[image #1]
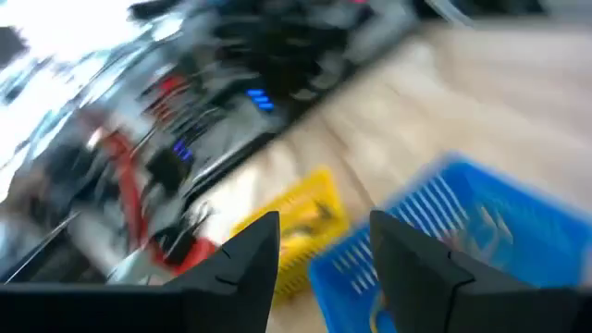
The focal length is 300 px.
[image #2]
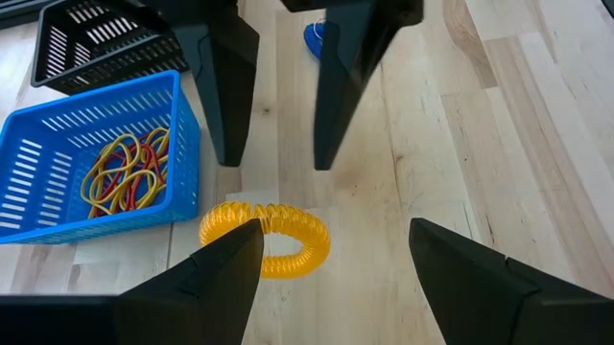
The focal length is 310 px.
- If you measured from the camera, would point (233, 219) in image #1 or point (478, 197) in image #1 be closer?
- Point (478, 197) in image #1.
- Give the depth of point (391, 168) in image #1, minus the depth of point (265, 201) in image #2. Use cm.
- 13.5 cm.
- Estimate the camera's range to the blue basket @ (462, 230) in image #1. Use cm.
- 24.9 cm.
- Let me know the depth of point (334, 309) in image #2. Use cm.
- 19.8 cm.
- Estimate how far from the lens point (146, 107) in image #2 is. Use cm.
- 25.4 cm.
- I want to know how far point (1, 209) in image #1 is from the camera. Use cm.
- 111.6 cm.
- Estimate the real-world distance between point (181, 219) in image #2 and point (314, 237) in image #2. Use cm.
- 16.0 cm.
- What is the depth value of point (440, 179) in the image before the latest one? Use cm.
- 24.4 cm.
